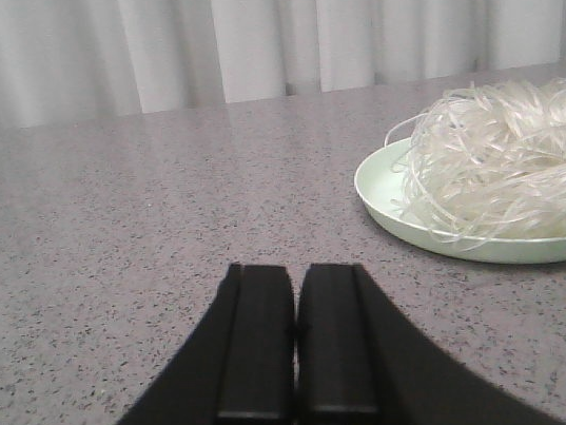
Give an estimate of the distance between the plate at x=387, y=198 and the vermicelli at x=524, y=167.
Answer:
Approximately 0.100 metres.
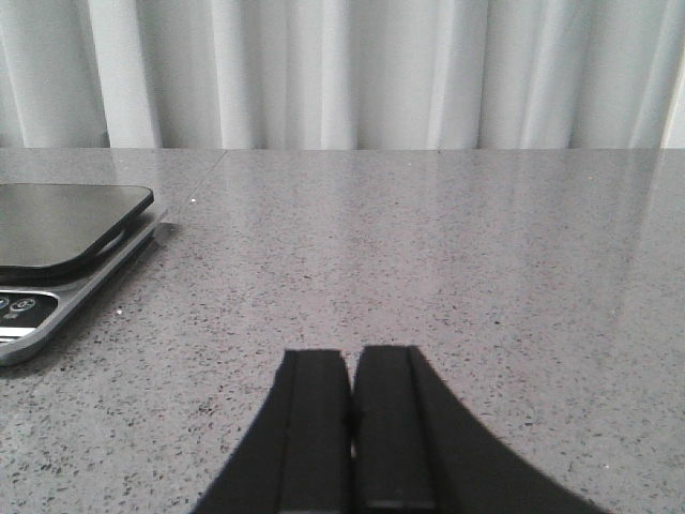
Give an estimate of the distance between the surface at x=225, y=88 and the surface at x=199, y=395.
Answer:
Approximately 0.494 metres.
